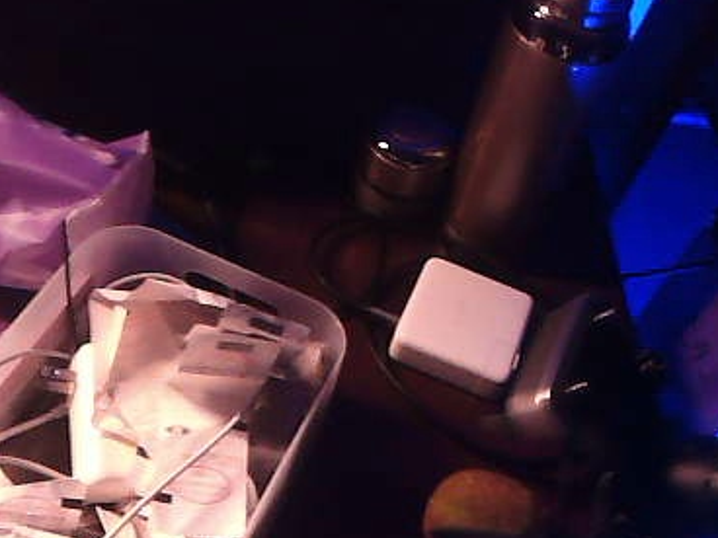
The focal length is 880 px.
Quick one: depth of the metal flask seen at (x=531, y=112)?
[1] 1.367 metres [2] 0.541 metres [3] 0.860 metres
2
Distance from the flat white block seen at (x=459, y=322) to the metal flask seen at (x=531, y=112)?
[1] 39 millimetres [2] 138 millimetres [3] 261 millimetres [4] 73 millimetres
2
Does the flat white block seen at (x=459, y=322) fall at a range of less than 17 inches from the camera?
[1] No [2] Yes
1
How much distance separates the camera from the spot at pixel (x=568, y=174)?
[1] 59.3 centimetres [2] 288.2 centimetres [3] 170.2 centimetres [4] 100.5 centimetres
1
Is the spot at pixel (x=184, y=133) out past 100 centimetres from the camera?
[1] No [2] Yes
1
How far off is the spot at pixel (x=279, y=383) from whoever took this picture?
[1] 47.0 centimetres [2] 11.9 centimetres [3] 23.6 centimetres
1
